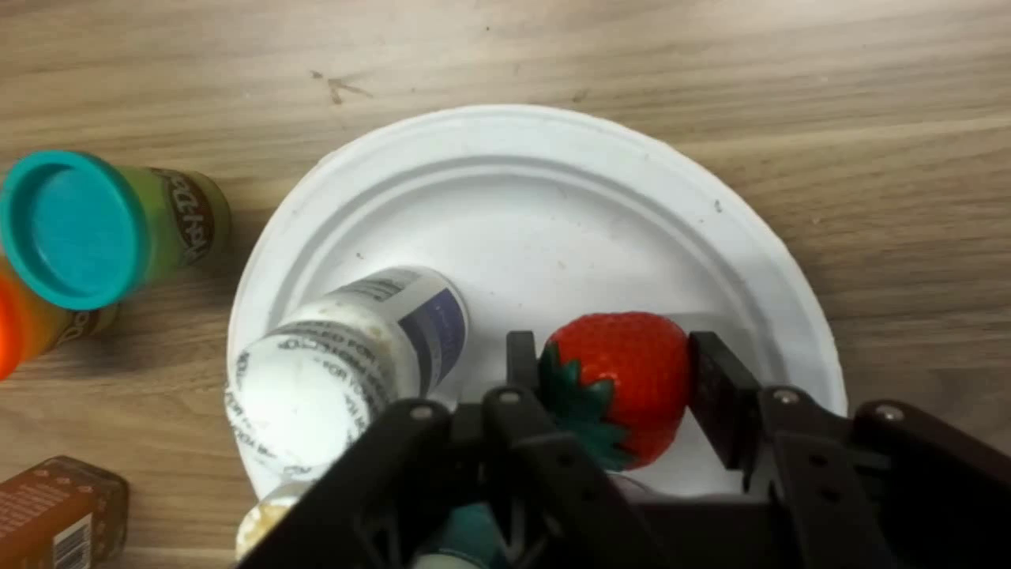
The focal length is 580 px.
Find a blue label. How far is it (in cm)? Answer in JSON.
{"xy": [433, 326], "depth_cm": 18.2}
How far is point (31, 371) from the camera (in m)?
0.268
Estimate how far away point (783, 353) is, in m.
0.179
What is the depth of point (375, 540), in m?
0.090
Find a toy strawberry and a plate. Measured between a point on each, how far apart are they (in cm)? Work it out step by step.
Toy strawberry: at (616, 390), depth ≈ 15.0 cm
Plate: at (528, 198), depth ≈ 19.9 cm
Difference across the image ≈ 6.1 cm
Depth difference = 19.9 − 15.0 = 4.9 cm
Distance = √(difference across the image² + depth difference²) = √(6.1² + 4.9²) = 7.8 cm
